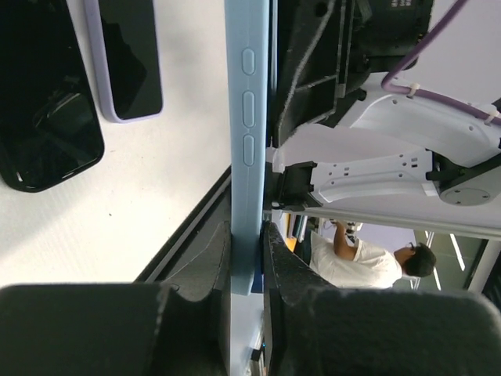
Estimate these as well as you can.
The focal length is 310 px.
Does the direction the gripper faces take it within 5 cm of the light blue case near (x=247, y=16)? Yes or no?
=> No
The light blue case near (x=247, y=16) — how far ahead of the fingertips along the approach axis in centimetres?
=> 1.4
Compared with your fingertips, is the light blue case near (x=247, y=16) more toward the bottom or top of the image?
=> Top
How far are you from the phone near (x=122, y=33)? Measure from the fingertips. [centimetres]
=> 20.6
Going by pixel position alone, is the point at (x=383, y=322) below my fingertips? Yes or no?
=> Yes
